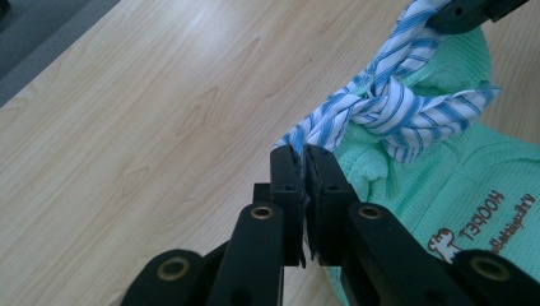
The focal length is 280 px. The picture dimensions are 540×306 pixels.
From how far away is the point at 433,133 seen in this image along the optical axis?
0.109m

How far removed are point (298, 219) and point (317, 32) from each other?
0.251 meters

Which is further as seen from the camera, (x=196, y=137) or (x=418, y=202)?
(x=196, y=137)

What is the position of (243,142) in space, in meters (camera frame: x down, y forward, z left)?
(-0.010, 0.243, 0.023)

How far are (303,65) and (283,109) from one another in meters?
0.051

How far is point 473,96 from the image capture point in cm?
10.3

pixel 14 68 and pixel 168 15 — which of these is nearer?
pixel 168 15

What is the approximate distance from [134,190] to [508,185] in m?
0.290

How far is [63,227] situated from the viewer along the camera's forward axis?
0.757ft

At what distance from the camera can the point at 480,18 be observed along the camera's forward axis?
10.7cm

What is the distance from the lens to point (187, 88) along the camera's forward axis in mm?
271

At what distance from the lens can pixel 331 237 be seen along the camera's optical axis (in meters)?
0.076

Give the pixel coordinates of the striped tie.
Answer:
(389, 106)

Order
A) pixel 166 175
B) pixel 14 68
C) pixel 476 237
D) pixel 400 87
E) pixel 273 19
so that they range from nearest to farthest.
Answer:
pixel 400 87, pixel 476 237, pixel 166 175, pixel 273 19, pixel 14 68

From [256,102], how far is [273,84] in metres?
0.024

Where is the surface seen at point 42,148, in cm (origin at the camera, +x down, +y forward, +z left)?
(-0.5, 26.3, 21.8)

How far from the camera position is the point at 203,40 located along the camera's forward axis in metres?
0.293

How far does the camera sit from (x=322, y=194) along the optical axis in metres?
0.074
